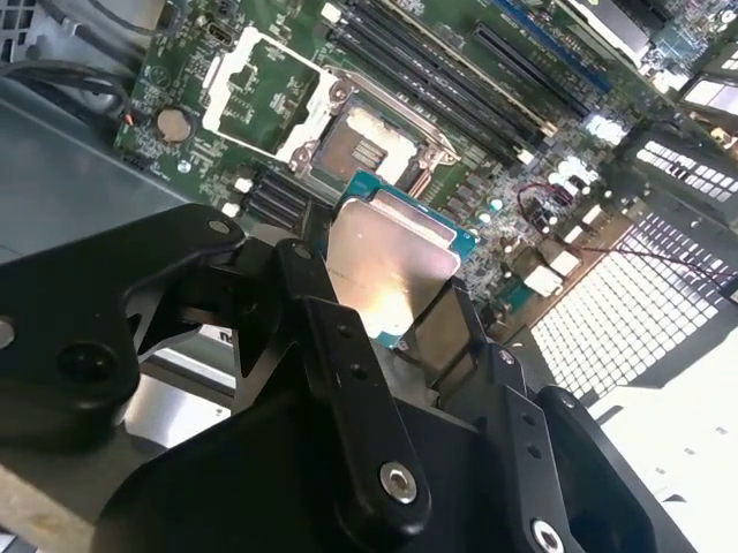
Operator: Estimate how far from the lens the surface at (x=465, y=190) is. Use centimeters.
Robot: 30.8
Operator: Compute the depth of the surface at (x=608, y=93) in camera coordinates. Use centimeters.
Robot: 28.3
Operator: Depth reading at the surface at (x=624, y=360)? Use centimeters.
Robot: 25.0
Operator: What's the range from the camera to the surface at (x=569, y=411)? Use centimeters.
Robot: 10.6
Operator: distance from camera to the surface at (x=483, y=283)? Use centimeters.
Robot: 35.3
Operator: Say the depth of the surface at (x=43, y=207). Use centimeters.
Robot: 30.0
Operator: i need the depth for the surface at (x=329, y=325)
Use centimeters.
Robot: 8.5
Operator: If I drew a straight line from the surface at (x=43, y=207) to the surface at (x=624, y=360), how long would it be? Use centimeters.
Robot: 37.3
